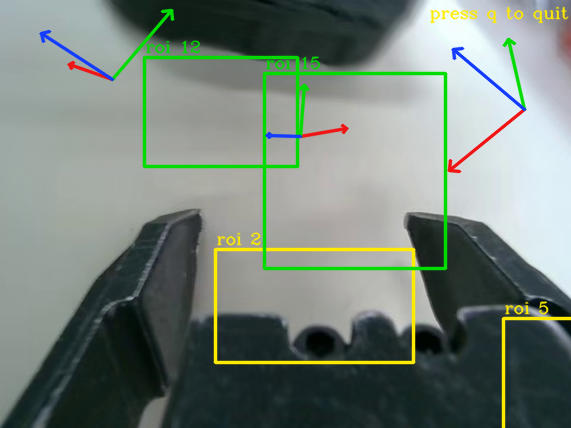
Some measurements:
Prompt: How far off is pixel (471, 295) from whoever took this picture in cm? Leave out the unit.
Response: 7.3

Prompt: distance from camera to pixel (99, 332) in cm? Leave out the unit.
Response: 5.5

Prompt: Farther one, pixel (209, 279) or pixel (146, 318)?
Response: pixel (209, 279)

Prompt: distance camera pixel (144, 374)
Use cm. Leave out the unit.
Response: 6.5

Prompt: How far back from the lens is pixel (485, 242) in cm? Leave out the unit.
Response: 7.1

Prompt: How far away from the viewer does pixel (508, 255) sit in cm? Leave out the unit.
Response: 6.7

